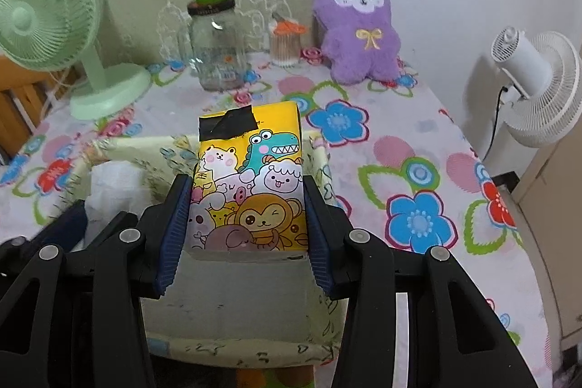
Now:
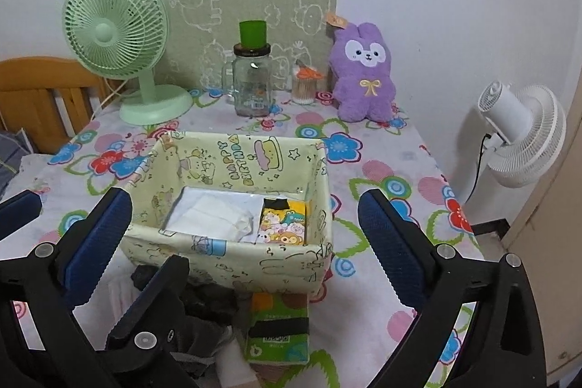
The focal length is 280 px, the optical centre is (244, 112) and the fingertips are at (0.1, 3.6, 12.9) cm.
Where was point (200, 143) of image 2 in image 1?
[138, 154]
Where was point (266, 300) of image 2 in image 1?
[257, 380]
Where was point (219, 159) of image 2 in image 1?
[169, 172]
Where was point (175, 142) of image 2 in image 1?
[106, 154]
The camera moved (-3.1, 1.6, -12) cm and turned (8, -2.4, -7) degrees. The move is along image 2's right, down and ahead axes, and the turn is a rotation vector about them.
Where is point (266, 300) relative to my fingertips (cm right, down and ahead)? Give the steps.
Match in image 1: (257, 380)
Lens distortion: too large to triangulate
Depth by eye ~ 21.5 cm
Right of the camera ~ 2.1 cm
Down from the camera ~ 17.3 cm
Offset = (right, down, depth) - fingertips = (2.1, 17.3, 21.5) - (0.1, 3.6, 12.9) = (2.0, 13.7, 8.6) cm
Would closing now pinch that exact spot? no
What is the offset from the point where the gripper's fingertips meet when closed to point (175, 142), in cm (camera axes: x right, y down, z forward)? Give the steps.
Match in image 1: (106, 154)
Lens distortion: too large to triangulate
Depth by eye ~ 34.0 cm
Right of the camera ~ -8.6 cm
Down from the camera ~ 3.7 cm
Offset = (right, down, depth) - fingertips = (-8.6, 3.7, 34.0) - (0.1, 3.6, 12.9) = (-8.7, 0.1, 21.1) cm
Would closing now pinch that exact spot? no
